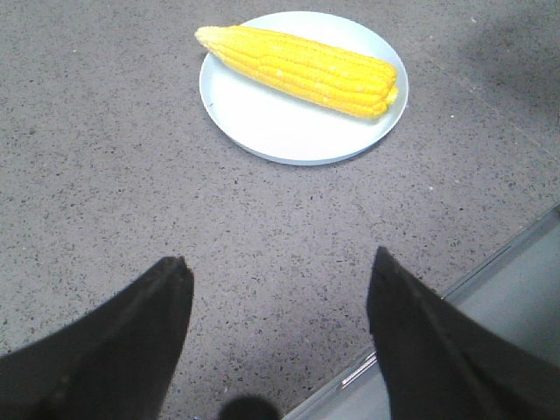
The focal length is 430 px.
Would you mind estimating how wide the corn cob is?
0.046 m
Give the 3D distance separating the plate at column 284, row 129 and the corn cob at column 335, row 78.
0.059 m
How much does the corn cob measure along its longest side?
0.181 m
